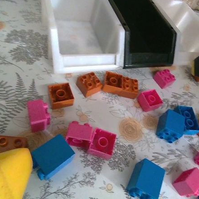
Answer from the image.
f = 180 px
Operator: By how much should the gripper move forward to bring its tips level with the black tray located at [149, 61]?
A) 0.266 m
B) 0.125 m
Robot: A
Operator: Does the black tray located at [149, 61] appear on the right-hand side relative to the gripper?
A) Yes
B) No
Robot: A
